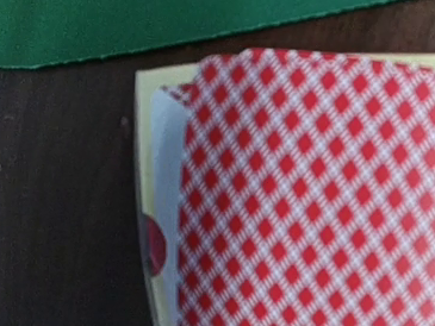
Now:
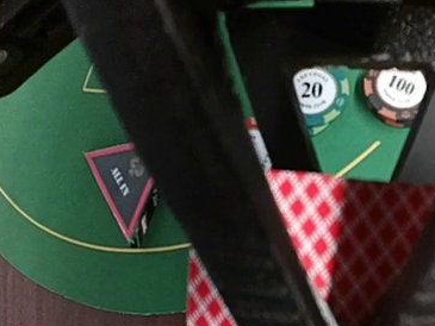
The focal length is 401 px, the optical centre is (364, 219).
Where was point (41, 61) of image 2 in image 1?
out of view
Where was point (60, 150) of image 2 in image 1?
out of view
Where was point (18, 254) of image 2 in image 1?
out of view
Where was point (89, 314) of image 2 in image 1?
out of view
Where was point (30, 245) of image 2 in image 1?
out of view
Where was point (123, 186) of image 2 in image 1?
out of view
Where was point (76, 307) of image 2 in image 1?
out of view
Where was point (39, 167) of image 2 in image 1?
out of view
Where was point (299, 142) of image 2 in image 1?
out of view
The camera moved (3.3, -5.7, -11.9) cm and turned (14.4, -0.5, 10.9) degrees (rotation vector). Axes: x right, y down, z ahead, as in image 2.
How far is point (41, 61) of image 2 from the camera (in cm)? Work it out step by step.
In image 1: out of view, so can't triangulate
Depth by eye ≈ 7.8 cm
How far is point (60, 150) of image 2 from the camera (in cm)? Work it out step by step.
In image 1: out of view, so can't triangulate
Depth by eye ≈ 20.7 cm
